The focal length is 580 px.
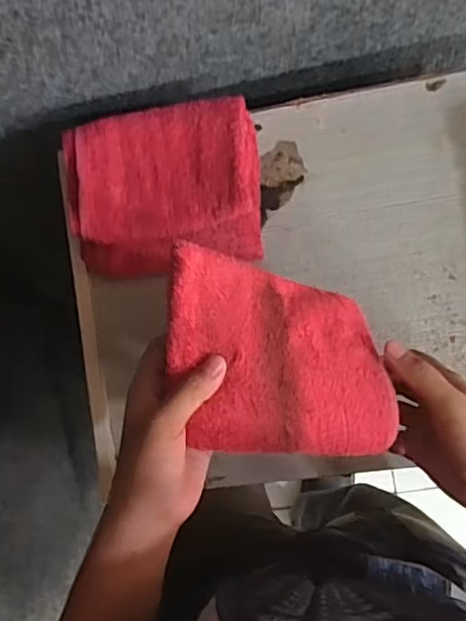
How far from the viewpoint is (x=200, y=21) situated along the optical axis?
46.0cm

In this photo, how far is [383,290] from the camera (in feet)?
1.568

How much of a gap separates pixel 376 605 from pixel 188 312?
0.201 meters

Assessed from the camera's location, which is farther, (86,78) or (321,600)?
(86,78)

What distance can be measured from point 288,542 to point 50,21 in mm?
439

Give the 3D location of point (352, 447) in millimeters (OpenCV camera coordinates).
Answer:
(75, 89, 360)

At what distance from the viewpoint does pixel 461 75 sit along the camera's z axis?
49.6 centimetres

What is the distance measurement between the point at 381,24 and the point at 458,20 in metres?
0.065

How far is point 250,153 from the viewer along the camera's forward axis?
1.554ft

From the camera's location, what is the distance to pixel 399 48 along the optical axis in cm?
54.3

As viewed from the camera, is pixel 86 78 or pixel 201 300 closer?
pixel 201 300

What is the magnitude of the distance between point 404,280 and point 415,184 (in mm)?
74

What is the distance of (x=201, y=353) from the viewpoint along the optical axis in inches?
13.77

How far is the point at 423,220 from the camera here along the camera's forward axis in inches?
19.04

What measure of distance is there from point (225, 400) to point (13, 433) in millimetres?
574

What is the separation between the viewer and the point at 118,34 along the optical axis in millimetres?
453

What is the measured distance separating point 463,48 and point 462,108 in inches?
3.70

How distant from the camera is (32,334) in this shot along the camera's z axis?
89.6cm

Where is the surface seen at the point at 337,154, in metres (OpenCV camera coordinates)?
(0.081, -0.115, 0.499)

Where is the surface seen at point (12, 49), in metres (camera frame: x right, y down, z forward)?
(-0.154, -0.174, 0.444)
